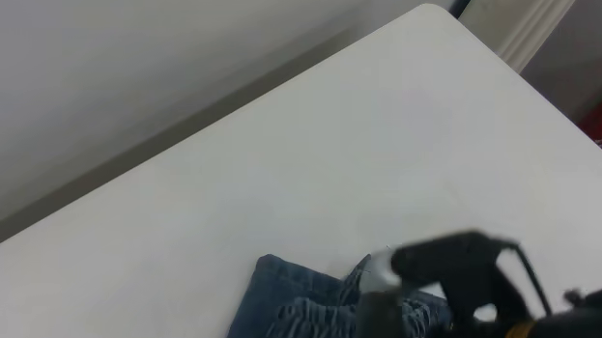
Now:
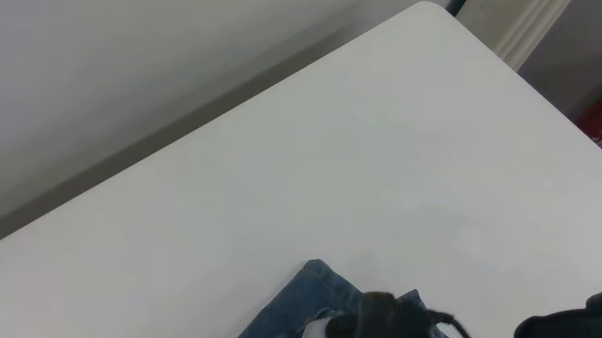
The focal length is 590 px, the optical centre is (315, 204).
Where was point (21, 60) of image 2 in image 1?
[27, 60]
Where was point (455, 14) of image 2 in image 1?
[458, 16]
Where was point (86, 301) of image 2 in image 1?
[90, 301]
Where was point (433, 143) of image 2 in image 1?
[436, 144]
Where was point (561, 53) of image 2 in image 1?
[564, 56]
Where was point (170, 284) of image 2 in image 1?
[173, 284]
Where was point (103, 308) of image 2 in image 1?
[107, 307]
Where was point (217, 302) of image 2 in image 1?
[220, 302]
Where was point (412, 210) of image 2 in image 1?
[414, 211]
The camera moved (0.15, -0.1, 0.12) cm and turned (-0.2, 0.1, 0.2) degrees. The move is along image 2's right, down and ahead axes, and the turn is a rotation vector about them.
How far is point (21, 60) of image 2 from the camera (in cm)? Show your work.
Same point in image 1: (27, 60)
Lens distortion: small
Corrected for the turn = (27, 60) rotated by (0.2, -0.1, -0.2) degrees = (25, 59)
Shift in x = 25 - 21 = 4 px, too small to triangulate
Estimated depth: about 41.9 cm
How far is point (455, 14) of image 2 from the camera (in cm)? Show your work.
Same point in image 1: (458, 16)
Lens distortion: small
Corrected for the turn = (458, 16) rotated by (0.2, -0.1, -0.2) degrees = (456, 13)
Shift in x = 456 - 455 = 1 px, too small to triangulate
Estimated depth: about 114.6 cm
